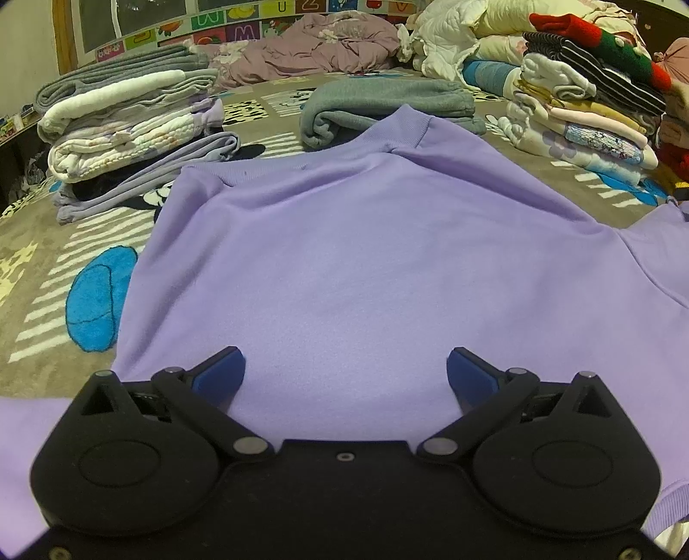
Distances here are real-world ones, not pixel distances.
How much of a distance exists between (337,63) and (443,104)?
994 millimetres

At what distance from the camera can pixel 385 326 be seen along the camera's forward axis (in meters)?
0.15

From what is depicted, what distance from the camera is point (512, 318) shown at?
152 millimetres

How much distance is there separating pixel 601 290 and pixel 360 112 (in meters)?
0.30

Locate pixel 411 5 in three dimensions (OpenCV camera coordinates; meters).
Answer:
(0.360, -1.505, 1.268)

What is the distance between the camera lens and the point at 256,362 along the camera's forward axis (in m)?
0.14

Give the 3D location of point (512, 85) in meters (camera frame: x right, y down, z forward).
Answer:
(0.435, -0.502, 0.645)

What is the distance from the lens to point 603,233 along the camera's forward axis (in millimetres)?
197

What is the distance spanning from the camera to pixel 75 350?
148 mm

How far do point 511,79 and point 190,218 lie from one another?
83.9 cm

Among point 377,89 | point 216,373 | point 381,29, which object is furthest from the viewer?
point 381,29

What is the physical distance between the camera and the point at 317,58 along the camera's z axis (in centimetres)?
110.8

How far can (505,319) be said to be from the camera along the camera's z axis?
0.15 meters

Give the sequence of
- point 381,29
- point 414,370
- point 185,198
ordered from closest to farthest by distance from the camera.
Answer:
1. point 414,370
2. point 185,198
3. point 381,29

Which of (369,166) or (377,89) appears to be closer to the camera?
(369,166)

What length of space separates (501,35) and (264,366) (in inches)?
40.23

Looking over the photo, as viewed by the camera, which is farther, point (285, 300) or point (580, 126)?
point (580, 126)

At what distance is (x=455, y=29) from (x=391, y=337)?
1.06 m

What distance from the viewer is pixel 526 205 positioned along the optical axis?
232 mm

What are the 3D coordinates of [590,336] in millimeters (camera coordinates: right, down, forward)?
(135, 33, 137)

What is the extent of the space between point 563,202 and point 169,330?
0.29m

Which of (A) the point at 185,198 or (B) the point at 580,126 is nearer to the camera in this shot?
(A) the point at 185,198

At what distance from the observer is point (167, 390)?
0.246 ft
